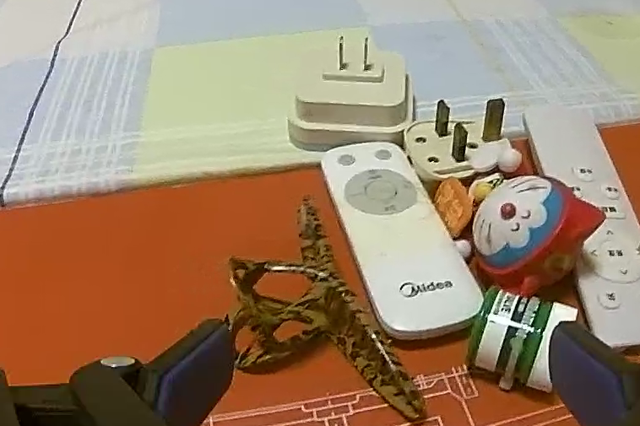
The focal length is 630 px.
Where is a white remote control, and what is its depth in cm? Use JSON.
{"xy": [421, 286], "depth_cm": 23.6}
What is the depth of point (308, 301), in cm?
21.4
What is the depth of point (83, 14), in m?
0.430
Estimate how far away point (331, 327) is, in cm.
22.9
